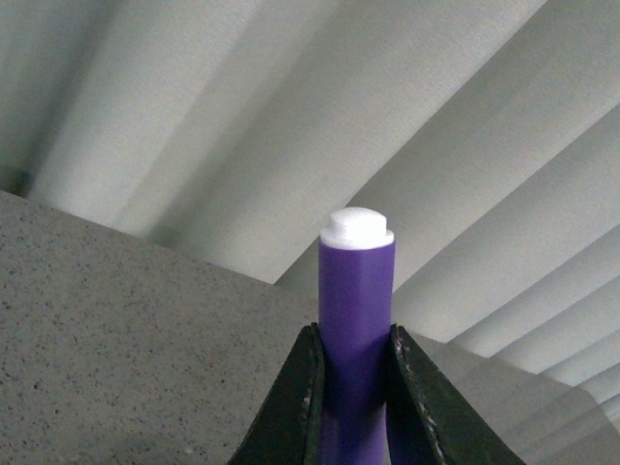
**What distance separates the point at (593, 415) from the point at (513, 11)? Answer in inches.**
32.8 inches

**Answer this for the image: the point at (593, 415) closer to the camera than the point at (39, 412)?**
no

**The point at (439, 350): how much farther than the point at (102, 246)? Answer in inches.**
10.2 inches

